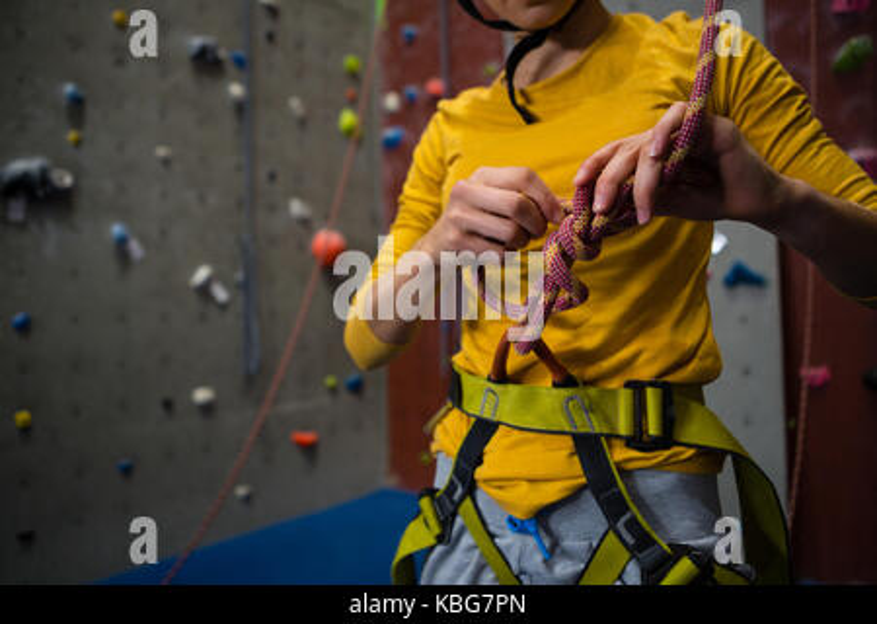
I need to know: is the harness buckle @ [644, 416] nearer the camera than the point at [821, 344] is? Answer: yes
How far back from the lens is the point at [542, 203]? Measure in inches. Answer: Approximately 22.9 in.
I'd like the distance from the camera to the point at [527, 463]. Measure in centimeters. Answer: The point at [527, 463] sits about 71.1 cm away.
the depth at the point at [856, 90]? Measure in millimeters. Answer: 730 mm or so.
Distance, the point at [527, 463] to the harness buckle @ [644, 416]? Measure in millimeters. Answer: Looks like 143 mm.
